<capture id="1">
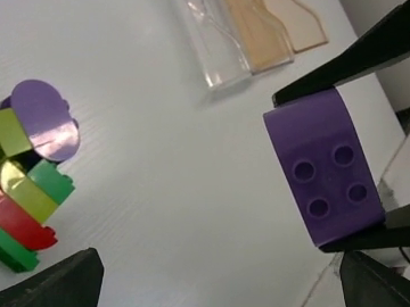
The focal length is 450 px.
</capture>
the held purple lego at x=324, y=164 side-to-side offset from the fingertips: Right: 4.0 centimetres
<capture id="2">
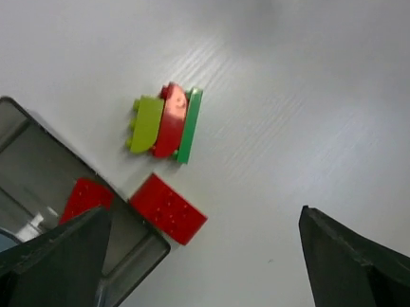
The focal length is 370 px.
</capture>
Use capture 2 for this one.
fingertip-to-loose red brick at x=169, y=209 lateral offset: Left: 3.4 centimetres
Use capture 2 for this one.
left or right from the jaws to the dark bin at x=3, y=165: Left
